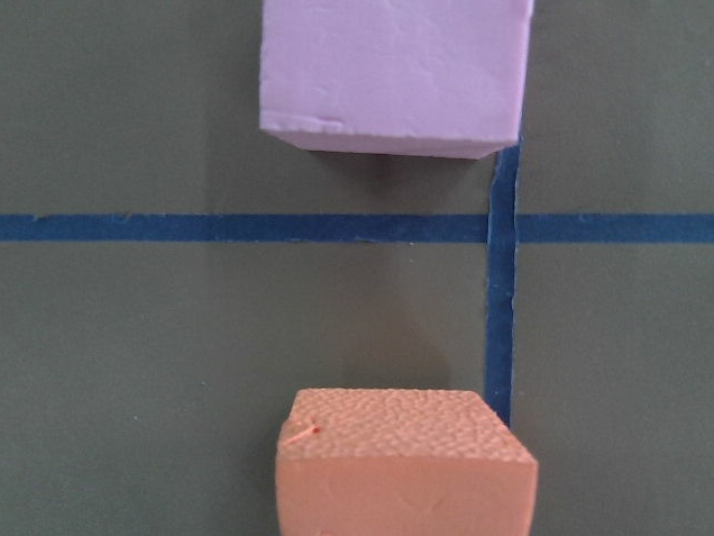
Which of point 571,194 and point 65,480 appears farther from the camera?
point 65,480

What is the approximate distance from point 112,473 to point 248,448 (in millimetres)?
54

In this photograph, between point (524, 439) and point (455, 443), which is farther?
point (524, 439)

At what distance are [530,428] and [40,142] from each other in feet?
0.658

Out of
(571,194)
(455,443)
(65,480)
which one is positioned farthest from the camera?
(65,480)

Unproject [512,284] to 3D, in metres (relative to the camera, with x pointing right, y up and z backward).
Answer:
(0.053, -0.006, -0.180)

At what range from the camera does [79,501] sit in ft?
0.655

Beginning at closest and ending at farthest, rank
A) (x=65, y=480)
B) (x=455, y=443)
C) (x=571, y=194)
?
1. (x=455, y=443)
2. (x=571, y=194)
3. (x=65, y=480)

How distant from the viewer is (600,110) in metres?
0.171

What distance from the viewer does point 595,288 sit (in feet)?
0.584

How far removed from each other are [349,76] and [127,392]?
143mm

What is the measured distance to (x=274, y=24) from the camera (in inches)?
4.62

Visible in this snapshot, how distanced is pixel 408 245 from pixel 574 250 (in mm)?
56

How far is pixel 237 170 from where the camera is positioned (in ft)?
0.593

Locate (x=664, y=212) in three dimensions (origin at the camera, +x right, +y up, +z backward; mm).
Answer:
(102, 18, -174)

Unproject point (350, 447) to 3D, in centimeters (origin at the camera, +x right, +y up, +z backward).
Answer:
(-0.1, -4.1, -12.0)

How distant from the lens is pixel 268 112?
4.73 inches

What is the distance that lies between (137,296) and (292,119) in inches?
4.08

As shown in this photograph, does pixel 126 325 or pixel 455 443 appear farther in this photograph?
pixel 126 325

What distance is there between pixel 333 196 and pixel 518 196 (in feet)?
0.204

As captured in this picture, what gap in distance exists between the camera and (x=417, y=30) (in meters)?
0.116

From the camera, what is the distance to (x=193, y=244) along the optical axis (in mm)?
185

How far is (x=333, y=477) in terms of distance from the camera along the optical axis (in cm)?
11.5
